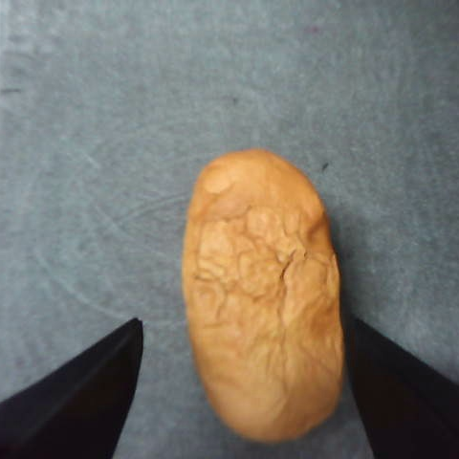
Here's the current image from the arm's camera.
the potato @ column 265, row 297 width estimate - 0.046 m
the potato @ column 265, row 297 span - 0.086 m
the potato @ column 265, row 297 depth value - 0.122 m
